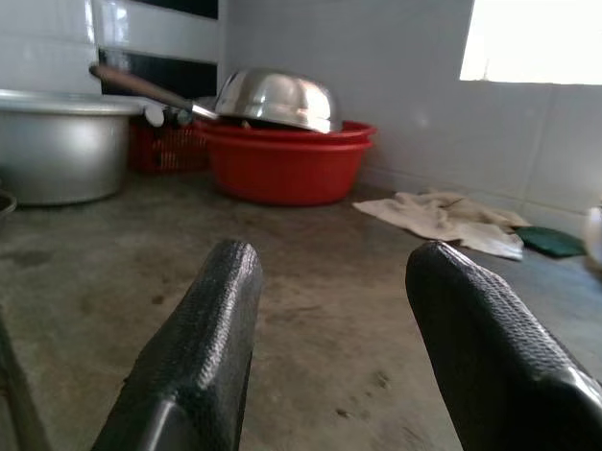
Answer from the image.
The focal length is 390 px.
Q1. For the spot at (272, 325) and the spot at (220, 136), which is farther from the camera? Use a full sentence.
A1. Of the spot at (272, 325) and the spot at (220, 136), the camera is farther from the spot at (220, 136).

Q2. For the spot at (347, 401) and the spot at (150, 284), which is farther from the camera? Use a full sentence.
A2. Of the spot at (347, 401) and the spot at (150, 284), the camera is farther from the spot at (150, 284).

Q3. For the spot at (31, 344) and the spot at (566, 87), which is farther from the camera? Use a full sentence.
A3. Of the spot at (31, 344) and the spot at (566, 87), the camera is farther from the spot at (566, 87).

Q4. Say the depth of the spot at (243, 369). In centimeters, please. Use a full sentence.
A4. In camera coordinates, the spot at (243, 369) has a depth of 7.2 cm.

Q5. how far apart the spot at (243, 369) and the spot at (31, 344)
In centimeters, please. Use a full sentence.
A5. A string stretched from the spot at (243, 369) to the spot at (31, 344) would measure 22.3 cm.

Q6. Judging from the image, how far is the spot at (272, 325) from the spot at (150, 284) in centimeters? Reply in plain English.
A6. Straight-line distance, the spot at (272, 325) to the spot at (150, 284): 11.1 cm.

